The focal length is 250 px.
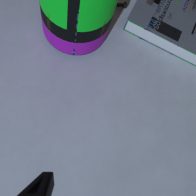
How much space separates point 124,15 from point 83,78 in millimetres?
100

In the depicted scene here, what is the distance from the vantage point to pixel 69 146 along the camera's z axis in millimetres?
247

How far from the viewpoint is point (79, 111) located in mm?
259

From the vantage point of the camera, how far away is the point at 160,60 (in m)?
0.292

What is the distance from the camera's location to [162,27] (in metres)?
0.282

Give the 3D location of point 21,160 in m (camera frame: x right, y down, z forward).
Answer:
(-0.072, 0.060, 0.237)

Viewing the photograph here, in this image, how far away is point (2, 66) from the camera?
26.2 cm

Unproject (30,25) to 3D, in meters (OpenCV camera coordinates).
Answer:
(-0.076, -0.082, 0.281)

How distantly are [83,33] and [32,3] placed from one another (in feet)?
0.323

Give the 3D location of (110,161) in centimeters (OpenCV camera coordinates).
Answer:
(1.3, 6.4, 24.8)

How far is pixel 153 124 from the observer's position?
266mm

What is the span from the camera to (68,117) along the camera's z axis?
256 mm

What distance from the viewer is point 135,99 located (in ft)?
0.893

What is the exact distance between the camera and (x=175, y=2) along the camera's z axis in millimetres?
296
